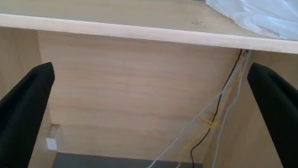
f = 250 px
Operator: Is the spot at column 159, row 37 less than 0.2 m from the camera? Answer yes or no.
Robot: No
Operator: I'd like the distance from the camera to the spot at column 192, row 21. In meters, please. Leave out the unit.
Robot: 0.366
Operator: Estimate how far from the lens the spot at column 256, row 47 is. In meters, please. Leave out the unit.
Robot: 0.354
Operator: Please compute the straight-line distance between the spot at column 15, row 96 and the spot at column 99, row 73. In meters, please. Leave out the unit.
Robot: 0.790
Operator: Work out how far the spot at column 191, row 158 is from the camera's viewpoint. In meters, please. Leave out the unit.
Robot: 1.126
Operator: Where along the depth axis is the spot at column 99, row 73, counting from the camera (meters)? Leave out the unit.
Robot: 0.877
